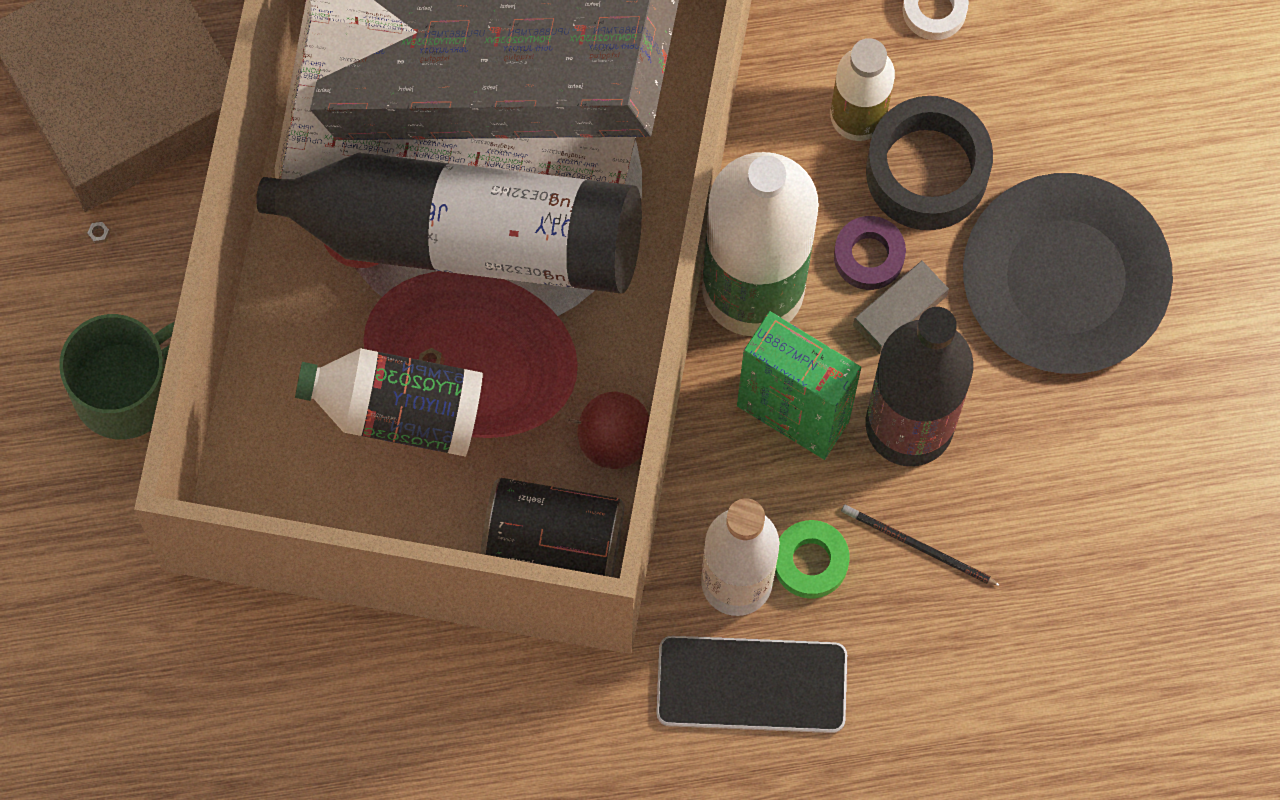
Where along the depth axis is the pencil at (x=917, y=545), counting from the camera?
I'd say 3.53 m.
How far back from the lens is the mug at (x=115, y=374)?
3.56 m.
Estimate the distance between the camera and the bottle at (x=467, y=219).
3.37 m from the camera.
